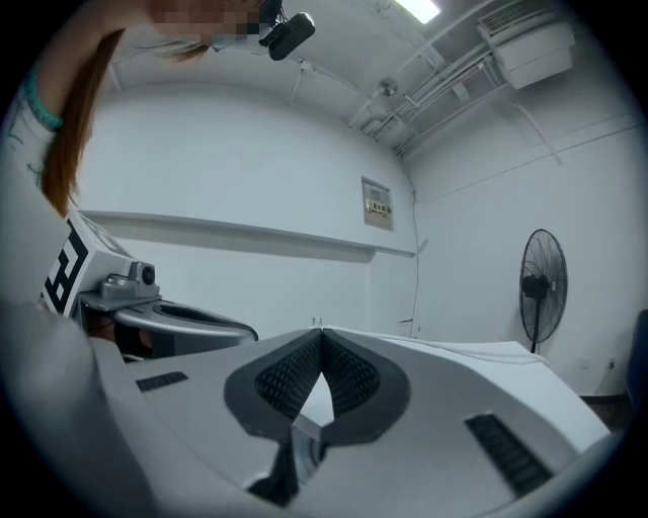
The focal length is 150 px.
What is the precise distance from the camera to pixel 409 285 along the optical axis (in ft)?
5.290

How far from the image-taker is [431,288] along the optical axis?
147.6 centimetres

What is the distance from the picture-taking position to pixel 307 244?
4.174 ft

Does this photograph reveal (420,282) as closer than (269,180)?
No

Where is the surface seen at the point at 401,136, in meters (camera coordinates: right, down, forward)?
(1.048, -1.622, 1.648)

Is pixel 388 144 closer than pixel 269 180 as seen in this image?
No

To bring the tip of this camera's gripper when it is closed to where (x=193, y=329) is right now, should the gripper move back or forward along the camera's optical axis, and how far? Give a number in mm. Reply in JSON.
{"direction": "back", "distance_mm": 33}

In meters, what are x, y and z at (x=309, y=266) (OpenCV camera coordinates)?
(-0.127, 0.099, 1.253)

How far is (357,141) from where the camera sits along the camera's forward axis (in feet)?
5.150

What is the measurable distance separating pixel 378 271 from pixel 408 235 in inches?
25.87

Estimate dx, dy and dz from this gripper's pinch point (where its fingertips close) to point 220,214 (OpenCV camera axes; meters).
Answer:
(-0.677, -0.313, 0.767)

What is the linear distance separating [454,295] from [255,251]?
6.178ft

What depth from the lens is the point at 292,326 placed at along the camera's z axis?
1.115 m

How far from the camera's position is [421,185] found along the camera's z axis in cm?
171.2

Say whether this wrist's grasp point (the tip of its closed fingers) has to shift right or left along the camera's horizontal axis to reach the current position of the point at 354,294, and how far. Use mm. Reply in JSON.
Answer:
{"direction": "right", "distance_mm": 293}

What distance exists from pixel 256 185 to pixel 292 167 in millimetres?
344

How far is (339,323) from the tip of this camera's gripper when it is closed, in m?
1.321

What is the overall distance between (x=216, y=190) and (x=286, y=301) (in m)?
0.951

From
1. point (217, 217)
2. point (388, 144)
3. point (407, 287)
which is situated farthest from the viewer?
point (388, 144)

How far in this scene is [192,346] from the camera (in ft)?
0.229

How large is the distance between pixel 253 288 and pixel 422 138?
107.28 inches

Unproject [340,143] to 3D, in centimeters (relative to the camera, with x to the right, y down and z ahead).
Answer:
(17.3, -120.7, 143.5)

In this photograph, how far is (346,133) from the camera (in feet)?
4.961

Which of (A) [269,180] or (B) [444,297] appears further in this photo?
(B) [444,297]

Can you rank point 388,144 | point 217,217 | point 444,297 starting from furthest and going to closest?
point 388,144, point 444,297, point 217,217

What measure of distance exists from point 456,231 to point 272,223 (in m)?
1.766

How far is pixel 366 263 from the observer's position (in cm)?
151.2
